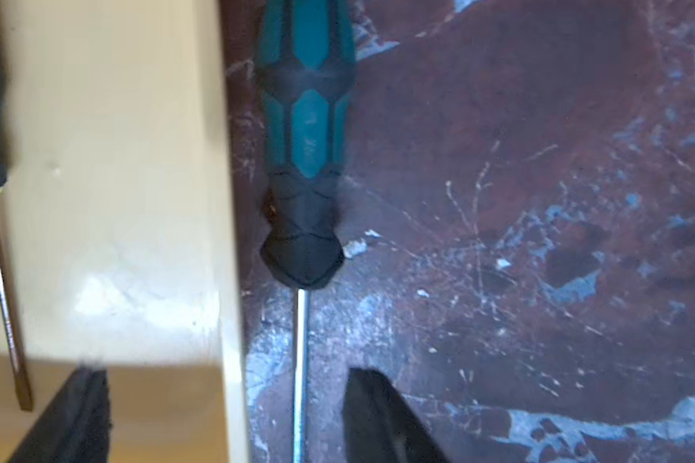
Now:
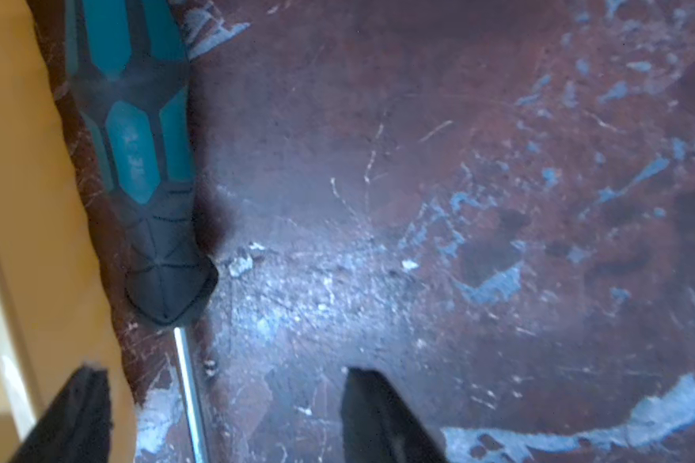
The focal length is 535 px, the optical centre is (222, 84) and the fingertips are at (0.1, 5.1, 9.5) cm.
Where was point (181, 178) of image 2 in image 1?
[338, 161]
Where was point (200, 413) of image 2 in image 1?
[302, 377]
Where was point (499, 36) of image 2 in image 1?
[606, 81]
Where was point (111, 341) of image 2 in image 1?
[235, 300]
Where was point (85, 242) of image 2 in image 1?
[231, 209]
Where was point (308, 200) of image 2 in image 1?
[423, 198]
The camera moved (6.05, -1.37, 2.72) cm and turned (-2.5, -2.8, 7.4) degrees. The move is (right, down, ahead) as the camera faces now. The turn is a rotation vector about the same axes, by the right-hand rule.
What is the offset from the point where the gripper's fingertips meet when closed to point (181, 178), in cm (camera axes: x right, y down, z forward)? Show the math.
Match in image 1: (338, 161)
Lens distortion: small
Without the rotation = (338, 161) rotated by (2.5, 2.8, -7.4) degrees = (373, 121)
Shift in x = 373 - 181 = 192 px
Pixels from centre = 373 - 222 = 151 px
Depth = (focal length * move right - pixels from centre * move ahead) / shift = (535 * 6.05 - 151 * 2.72) / 192 = (3236.75 - 410.72) / 192 = 2826.03 / 192 = 14.7 cm
Right of the camera ~ -1.1 cm
Down from the camera ~ 2.4 cm
From the fingertips = (right, down, depth) - fingertips = (-1.1, 2.4, 14.7) - (0.1, 5.1, 9.5) = (-1.2, -2.7, 5.2) cm
Is that point where the fingertips would close? no
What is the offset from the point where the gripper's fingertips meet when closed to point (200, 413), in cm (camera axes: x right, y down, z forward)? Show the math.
Match in image 1: (302, 377)
Lens distortion: small
Without the rotation = (302, 377) rotated by (2.5, 2.8, -7.4) degrees = (362, 336)
Shift in x = 362 - 200 = 162 px
Pixels from centre = 362 - 222 = 140 px
Depth = (focal length * move right - pixels from centre * move ahead) / shift = (535 * 6.05 - 140 * 2.72) / 162 = (3236.75 - 380.8) / 162 = 2855.95 / 162 = 17.6 cm
Right of the camera ~ -0.7 cm
Down from the camera ~ 10.1 cm
From the fingertips = (right, down, depth) - fingertips = (-0.7, 10.1, 17.6) - (0.1, 5.1, 9.5) = (-0.8, 5.0, 8.1) cm
Is that point where the fingertips would close? no
